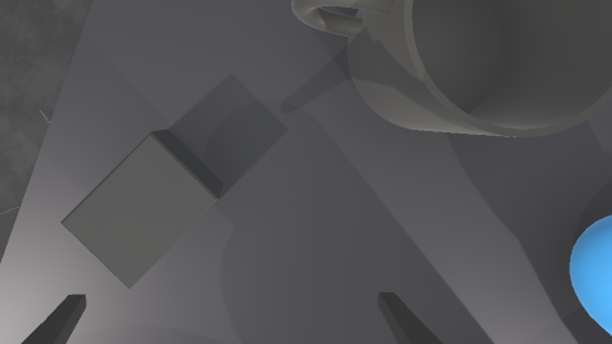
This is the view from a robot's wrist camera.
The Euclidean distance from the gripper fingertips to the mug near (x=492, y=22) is 196 millimetres.
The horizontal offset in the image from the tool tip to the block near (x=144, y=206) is 39 millimetres left.
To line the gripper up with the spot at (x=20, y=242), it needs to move 115 millimetres left.
